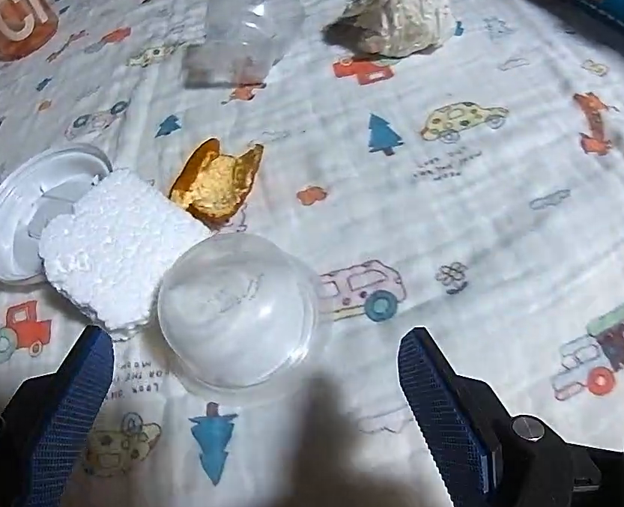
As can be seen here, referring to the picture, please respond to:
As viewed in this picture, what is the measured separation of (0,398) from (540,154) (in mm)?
287

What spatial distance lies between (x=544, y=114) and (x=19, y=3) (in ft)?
1.543

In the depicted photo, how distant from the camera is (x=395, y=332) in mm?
170

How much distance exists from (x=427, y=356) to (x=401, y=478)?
6.0 cm

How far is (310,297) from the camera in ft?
0.608

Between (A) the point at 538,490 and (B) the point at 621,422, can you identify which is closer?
(A) the point at 538,490

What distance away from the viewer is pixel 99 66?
1.087 ft

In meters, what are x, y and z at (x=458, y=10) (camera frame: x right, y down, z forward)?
(0.109, -0.168, 0.284)

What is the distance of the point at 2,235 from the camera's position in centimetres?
23.0

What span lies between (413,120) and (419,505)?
182 mm

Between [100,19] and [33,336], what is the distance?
0.353m

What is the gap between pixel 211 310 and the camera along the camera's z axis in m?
0.165

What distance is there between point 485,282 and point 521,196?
0.049 meters

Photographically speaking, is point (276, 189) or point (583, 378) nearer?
point (583, 378)

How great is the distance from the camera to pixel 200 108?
269mm

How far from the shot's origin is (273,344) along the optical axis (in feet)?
0.562

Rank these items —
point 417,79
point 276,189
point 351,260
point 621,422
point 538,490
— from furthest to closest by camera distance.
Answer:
point 417,79, point 276,189, point 351,260, point 621,422, point 538,490

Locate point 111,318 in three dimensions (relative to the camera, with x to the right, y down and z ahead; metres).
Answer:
(-0.078, 0.027, 0.169)

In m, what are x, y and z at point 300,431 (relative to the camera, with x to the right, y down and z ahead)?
(-0.003, 0.062, 0.153)

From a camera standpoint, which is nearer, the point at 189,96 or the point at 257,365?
the point at 257,365

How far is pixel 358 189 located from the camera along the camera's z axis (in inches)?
8.38

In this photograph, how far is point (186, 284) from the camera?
16.9 centimetres

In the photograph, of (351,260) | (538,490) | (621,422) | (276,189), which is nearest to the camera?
(538,490)
